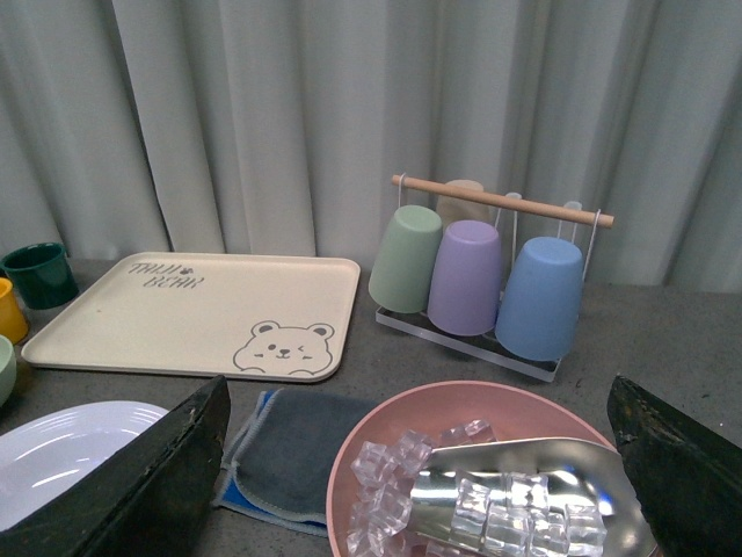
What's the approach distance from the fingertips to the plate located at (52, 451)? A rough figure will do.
Roughly 20 centimetres ahead of the tips.

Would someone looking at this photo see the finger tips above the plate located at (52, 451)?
Yes.

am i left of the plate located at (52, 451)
No.

